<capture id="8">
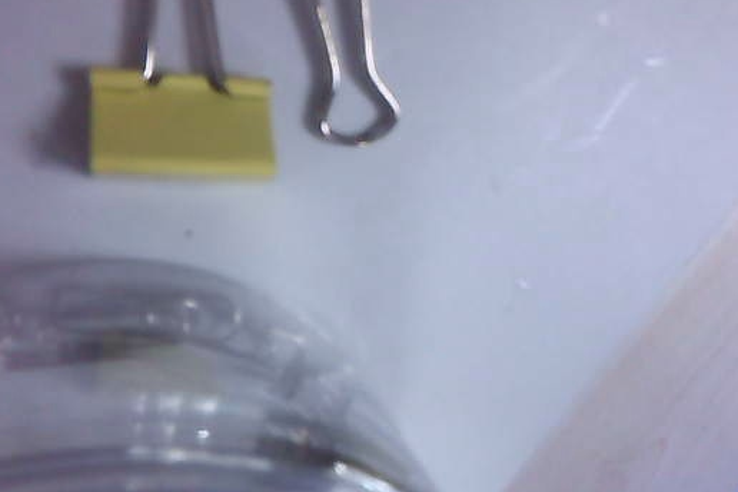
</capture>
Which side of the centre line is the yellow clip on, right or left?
Left

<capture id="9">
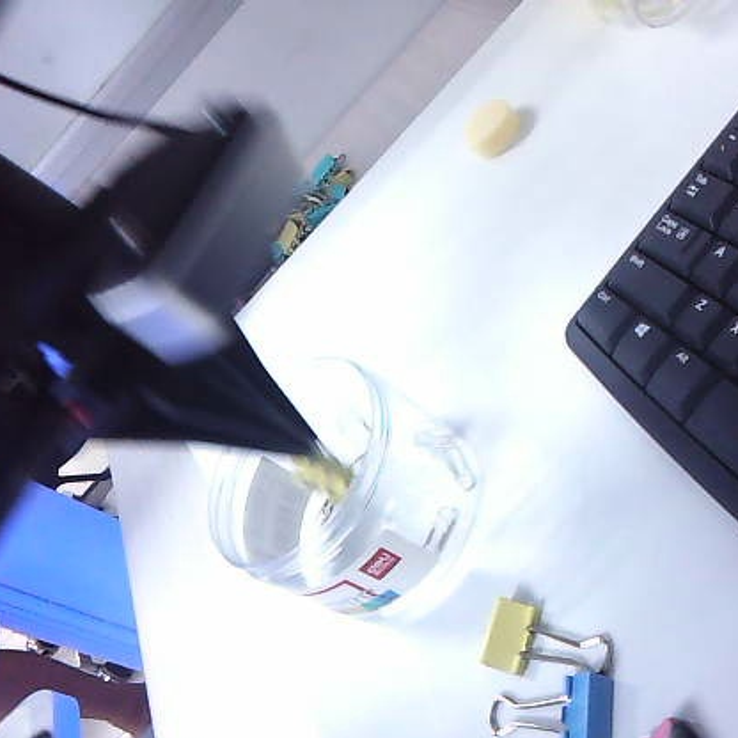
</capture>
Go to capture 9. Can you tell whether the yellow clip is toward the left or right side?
Right

